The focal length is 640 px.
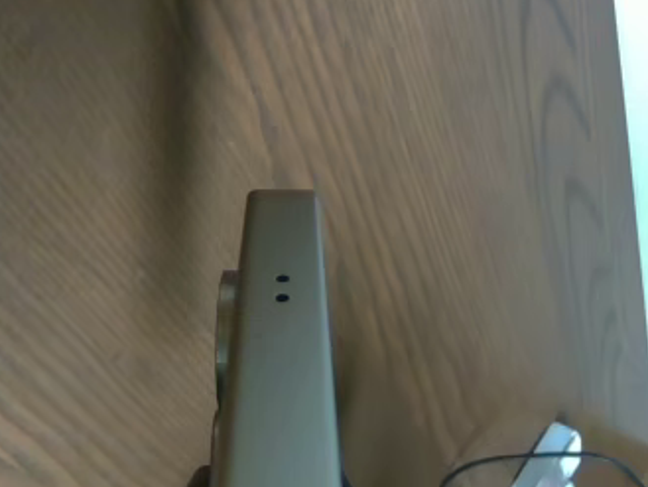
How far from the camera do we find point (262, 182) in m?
0.325

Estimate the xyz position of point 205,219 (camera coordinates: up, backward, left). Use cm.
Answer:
(1.1, -30.5, 5.7)

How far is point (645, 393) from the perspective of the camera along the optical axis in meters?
0.923

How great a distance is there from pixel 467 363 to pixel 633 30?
307mm

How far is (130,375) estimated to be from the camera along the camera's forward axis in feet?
0.974

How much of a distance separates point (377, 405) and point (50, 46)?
31.7cm

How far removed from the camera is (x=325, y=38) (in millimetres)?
331

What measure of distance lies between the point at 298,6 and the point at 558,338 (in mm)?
465

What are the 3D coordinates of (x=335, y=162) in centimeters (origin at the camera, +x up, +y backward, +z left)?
(4.4, -35.8, -0.6)

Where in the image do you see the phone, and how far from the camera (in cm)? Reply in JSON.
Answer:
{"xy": [282, 375], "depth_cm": 9.0}

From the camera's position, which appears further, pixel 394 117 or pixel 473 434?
pixel 473 434

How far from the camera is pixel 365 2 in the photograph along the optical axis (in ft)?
1.128

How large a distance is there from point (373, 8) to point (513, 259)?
10.44 inches

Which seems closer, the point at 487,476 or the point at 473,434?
the point at 473,434

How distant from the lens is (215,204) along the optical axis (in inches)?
12.09

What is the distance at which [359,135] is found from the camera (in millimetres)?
366

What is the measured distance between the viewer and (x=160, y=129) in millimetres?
277

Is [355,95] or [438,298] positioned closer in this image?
[355,95]
